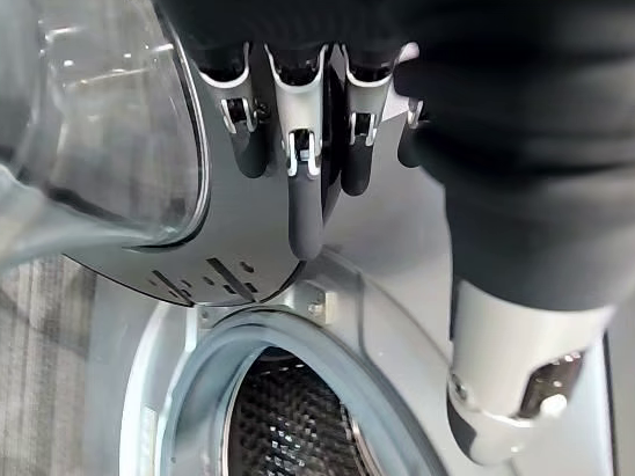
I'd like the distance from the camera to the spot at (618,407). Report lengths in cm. Roughly 12.7cm.
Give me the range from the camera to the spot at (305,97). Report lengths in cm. Roughly 10.7cm.
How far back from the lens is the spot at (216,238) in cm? Roughly 22.0cm.
